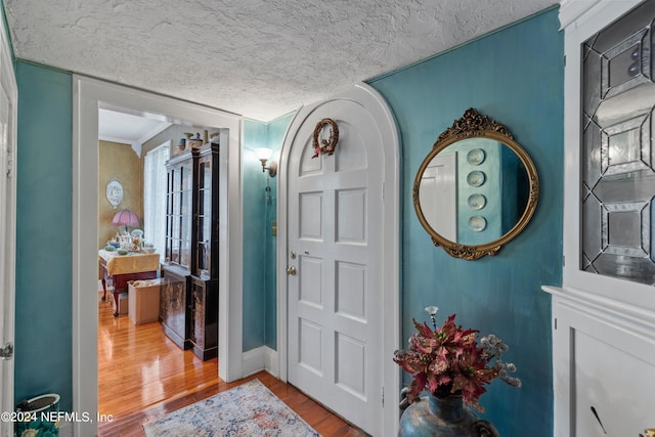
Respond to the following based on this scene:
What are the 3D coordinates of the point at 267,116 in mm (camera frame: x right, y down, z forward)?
(-518, -886, 2693)

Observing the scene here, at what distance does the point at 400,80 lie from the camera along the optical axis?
1869 millimetres

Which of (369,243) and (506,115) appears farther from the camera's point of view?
(369,243)

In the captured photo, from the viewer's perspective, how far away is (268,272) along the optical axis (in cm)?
282

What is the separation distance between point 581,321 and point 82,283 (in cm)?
261

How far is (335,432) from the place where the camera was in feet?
6.60

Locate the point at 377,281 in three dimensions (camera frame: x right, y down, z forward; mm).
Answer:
(312, 399, 1959)

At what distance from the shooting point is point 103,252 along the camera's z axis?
15.3 feet

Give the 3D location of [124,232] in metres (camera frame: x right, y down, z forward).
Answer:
(-3.72, 0.26, 5.70)

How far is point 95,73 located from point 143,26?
0.76 metres

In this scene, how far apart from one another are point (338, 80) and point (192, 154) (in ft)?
6.17

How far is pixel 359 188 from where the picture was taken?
208 cm

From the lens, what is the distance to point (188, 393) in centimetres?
244

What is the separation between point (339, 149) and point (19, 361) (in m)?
2.29

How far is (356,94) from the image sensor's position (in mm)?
2078

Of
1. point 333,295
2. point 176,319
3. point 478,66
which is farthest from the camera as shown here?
point 176,319

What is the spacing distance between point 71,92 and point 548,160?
263 centimetres

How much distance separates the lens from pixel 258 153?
2.76 metres

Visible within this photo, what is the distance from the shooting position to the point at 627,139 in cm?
105

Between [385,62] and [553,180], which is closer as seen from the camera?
[553,180]

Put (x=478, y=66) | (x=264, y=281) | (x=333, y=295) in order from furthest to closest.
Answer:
1. (x=264, y=281)
2. (x=333, y=295)
3. (x=478, y=66)

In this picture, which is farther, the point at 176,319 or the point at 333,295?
the point at 176,319

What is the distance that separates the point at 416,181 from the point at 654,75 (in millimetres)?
982
